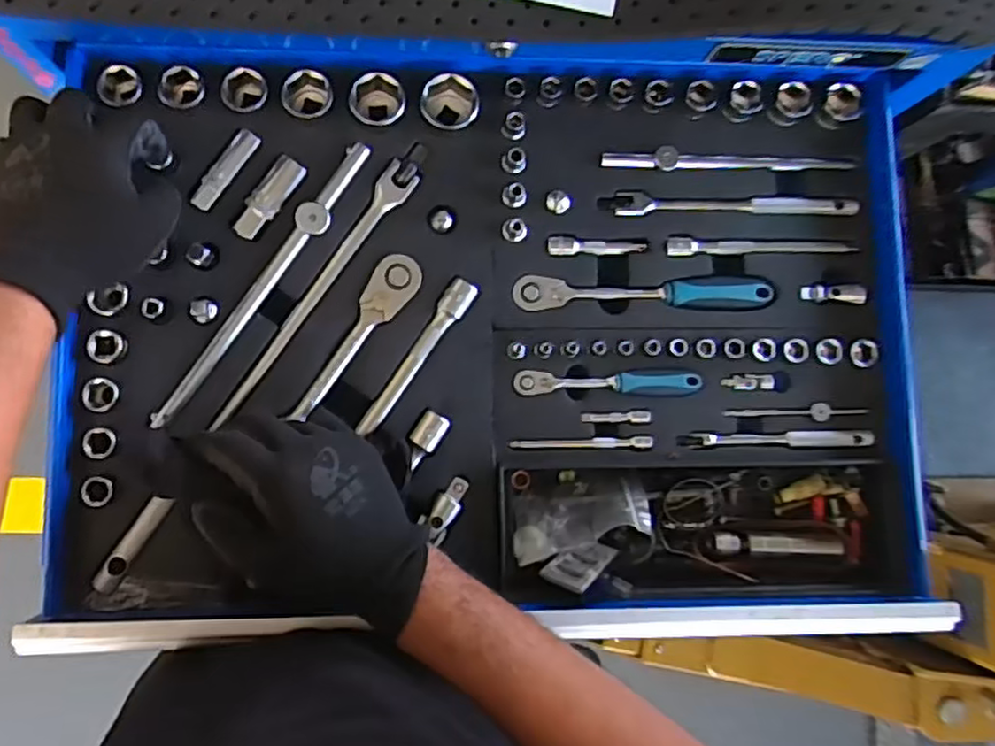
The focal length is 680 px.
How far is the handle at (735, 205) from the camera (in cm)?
50.5
